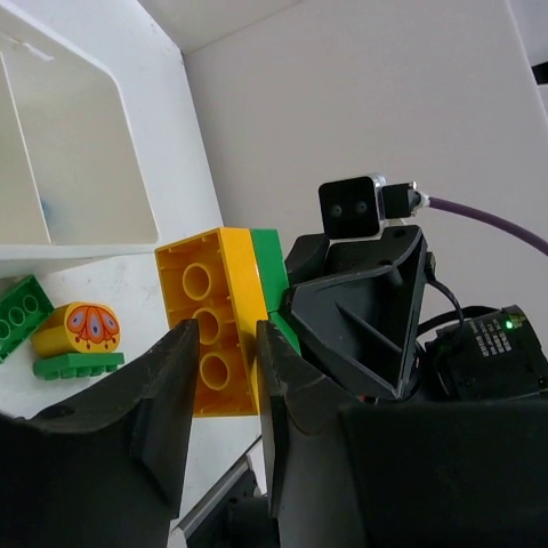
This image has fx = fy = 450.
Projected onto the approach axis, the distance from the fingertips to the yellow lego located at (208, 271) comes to 1.9 centimetres.
